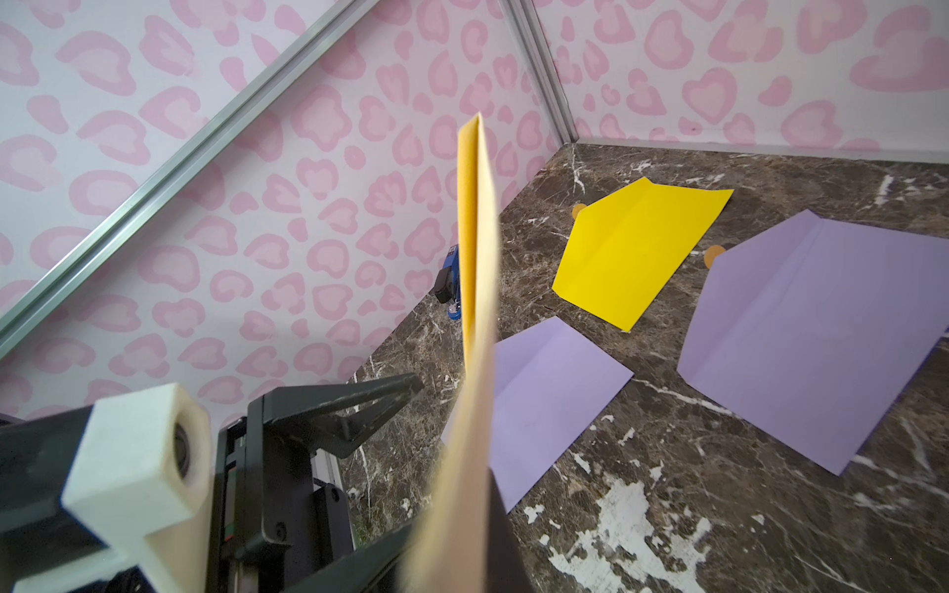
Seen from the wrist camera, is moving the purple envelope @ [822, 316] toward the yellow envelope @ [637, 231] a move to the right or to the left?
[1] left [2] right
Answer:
1
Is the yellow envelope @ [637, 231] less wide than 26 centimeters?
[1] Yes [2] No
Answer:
1
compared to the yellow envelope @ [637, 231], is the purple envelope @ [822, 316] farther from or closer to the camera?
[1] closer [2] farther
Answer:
1
